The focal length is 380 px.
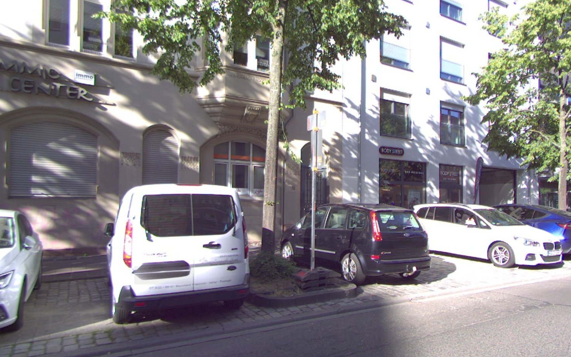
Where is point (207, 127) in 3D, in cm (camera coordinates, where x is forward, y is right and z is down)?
(1233, -248, -156)

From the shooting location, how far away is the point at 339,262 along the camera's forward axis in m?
7.51

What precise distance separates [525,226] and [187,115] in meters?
10.1

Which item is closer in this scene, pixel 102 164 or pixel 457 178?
pixel 102 164

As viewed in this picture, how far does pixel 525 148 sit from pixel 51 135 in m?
17.7

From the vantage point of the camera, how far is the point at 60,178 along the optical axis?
35.1 feet

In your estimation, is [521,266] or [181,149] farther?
[181,149]

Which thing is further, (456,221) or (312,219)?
(456,221)

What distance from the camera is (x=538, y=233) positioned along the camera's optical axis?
366 inches

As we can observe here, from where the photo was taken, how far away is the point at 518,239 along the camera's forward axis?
30.0 ft

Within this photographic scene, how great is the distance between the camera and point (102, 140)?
11040mm

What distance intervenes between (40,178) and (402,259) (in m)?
9.58

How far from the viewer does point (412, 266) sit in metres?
6.92

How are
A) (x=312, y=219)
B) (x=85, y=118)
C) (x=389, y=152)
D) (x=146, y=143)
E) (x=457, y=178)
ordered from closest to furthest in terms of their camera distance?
(x=312, y=219) < (x=85, y=118) < (x=146, y=143) < (x=389, y=152) < (x=457, y=178)

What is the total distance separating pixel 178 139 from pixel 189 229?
24.8ft

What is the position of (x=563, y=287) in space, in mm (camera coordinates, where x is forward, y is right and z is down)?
(6753, 5162, 1933)

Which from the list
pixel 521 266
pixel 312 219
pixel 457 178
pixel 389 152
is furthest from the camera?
pixel 457 178

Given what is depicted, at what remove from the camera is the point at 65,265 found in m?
9.09

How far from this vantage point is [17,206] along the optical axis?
10008 mm

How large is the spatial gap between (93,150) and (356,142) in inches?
369

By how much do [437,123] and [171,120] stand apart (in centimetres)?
1226

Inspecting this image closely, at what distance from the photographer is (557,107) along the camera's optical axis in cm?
1374

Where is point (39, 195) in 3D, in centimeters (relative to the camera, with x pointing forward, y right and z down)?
(1044, -661, 43)
